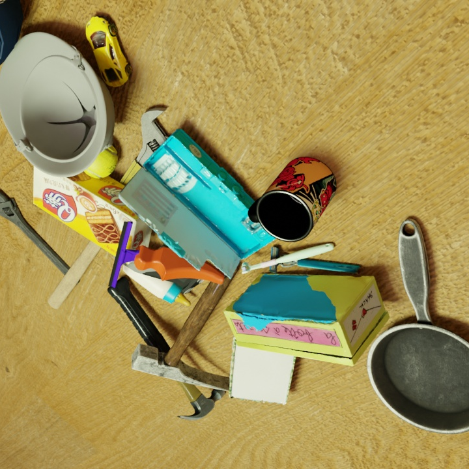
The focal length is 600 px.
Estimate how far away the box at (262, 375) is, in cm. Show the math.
Endpoints: (230, 367), (291, 380)
True span ≈ 11.4 cm
Apparent span = √((291 − 230)² + (380 − 367)²) = 62 px
Distance = focal length × true span ÷ apparent span = 600 × 11.4 ÷ 62 = 110.3 cm
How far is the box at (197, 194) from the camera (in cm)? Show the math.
Endpoints: (148, 156), (248, 257)
True span ≈ 21.7 cm
Apparent span = √((248 − 148)² + (257 − 156)²) = 142 px
Distance = focal length × true span ÷ apparent span = 600 × 21.7 ÷ 142 = 91.7 cm
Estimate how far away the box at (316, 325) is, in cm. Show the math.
Endpoints: (224, 313), (388, 318)
True span ≈ 25.3 cm
Apparent span = √((388 − 224)² + (318 − 313)²) = 164 px
Distance = focal length × true span ÷ apparent span = 600 × 25.3 ÷ 164 = 92.6 cm
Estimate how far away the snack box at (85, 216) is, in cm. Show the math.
Endpoints: (34, 167), (149, 242)
True span ≈ 24.5 cm
Apparent span = √((149 − 34)² + (242 − 167)²) = 137 px
Distance = focal length × true span ÷ apparent span = 600 × 24.5 ÷ 137 = 107.3 cm
